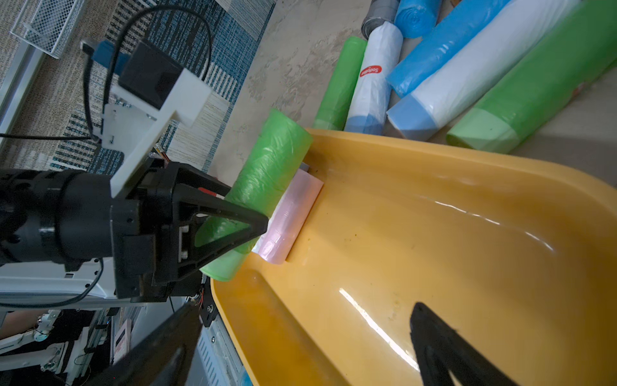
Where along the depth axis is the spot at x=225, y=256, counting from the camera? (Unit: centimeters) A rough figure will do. Its depth is about 19cm.
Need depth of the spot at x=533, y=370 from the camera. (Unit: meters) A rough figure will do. 0.15m.
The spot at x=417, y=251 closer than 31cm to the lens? yep
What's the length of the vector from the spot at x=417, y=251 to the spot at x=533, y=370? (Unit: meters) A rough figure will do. I'd say 0.10m.
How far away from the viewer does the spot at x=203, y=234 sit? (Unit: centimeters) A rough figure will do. Roughly 18cm.
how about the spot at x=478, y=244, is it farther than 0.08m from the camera yep
